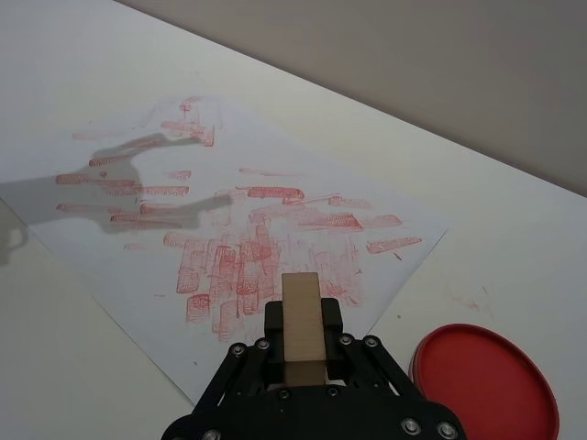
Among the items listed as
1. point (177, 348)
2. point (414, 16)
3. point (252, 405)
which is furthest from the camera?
point (414, 16)

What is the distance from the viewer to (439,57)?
35.0cm

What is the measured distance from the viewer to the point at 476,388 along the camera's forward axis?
0.167 meters

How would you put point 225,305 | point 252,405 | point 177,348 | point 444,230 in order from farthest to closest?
point 444,230, point 225,305, point 177,348, point 252,405

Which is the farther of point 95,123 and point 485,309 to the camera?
point 95,123

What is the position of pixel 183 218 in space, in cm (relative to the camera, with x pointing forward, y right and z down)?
(24.9, -7.7, -0.1)

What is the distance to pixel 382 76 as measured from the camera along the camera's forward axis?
392 mm

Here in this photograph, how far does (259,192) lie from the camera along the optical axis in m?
0.276

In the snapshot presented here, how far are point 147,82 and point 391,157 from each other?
0.273m

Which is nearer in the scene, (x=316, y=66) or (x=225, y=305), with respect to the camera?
(x=225, y=305)

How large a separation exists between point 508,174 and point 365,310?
0.212m

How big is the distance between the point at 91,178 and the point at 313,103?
232 millimetres

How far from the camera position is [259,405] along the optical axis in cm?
10.4

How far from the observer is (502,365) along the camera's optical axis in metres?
0.175

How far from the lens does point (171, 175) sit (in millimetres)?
281

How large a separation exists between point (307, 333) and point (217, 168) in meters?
0.182

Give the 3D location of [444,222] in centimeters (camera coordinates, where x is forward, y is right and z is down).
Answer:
(26.9, 11.2, 0.2)

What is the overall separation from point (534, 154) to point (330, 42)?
24.4cm

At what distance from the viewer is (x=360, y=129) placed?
35.9 cm

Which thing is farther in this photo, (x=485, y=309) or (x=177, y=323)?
(x=485, y=309)

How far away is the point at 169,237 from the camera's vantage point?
0.773ft

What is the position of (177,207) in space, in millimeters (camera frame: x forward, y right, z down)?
(256, -84, -9)

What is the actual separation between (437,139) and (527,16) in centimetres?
12.0
